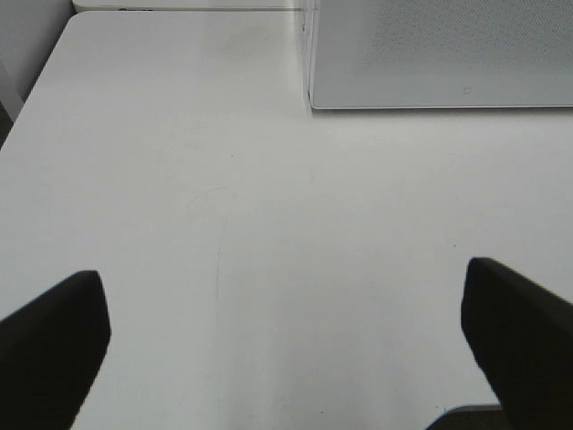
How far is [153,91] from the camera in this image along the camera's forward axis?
1.856 feet

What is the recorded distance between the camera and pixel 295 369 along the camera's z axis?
1.154ft

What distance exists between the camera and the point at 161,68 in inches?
23.47

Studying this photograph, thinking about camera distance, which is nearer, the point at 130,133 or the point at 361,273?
the point at 361,273

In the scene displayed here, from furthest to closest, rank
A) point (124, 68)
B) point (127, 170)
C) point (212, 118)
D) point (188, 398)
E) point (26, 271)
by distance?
point (124, 68) > point (212, 118) > point (127, 170) > point (26, 271) > point (188, 398)

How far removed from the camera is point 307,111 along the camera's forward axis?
0.541m

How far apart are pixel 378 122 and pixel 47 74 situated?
431 millimetres

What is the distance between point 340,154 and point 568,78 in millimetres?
266

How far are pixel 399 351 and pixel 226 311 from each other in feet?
0.466

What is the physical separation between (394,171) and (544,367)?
40.2 cm

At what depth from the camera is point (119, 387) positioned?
1.118 feet

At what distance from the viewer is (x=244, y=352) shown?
358 mm

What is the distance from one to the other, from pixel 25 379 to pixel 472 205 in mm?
434

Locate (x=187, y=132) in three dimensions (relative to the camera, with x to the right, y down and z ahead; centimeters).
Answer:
(-11.5, -9.5, 51.8)

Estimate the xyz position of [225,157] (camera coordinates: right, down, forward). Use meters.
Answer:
(-0.067, -0.063, 0.493)

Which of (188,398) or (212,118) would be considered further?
(212,118)

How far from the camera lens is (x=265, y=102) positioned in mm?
552

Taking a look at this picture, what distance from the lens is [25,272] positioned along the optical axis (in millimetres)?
401

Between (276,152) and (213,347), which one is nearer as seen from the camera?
(213,347)

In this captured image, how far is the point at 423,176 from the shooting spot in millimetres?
475

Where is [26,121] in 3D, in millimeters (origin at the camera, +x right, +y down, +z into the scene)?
(-304, -109, 529)

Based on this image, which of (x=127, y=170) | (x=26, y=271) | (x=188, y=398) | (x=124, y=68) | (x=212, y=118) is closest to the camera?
(x=188, y=398)

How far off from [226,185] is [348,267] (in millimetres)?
153
